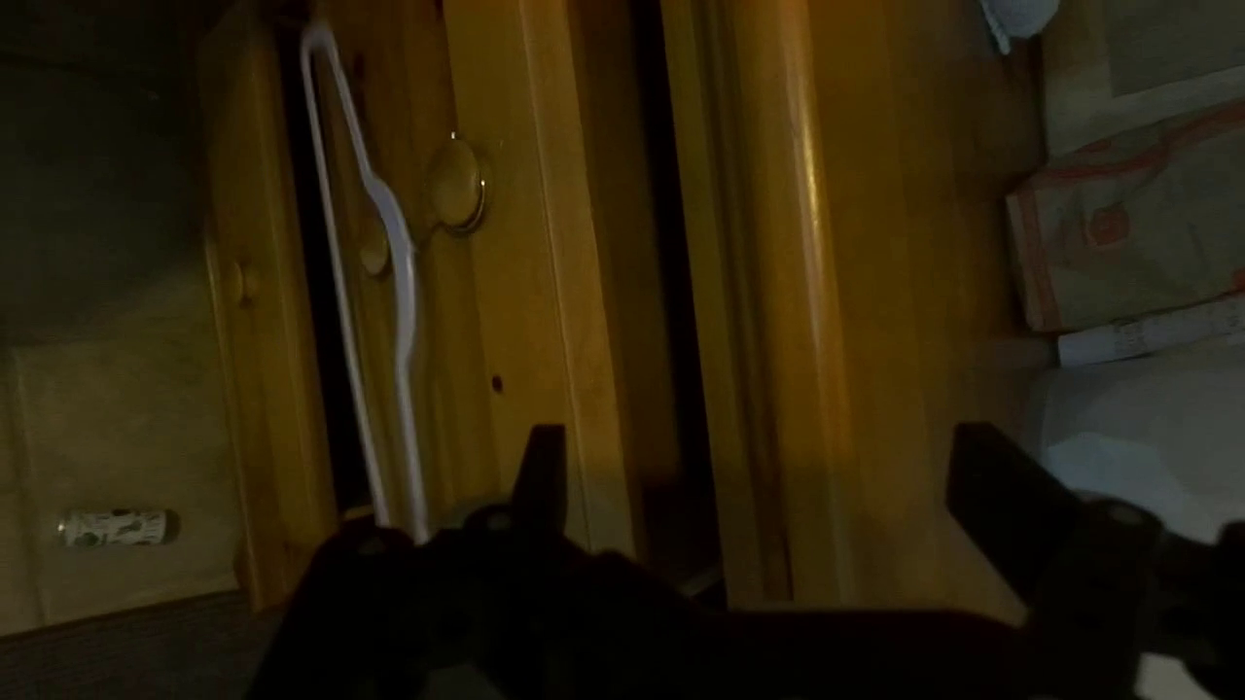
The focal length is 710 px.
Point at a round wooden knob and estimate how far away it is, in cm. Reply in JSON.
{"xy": [455, 173], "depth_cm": 37.5}
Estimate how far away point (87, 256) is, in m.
0.831
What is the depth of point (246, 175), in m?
0.706
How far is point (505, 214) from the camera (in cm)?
36.7
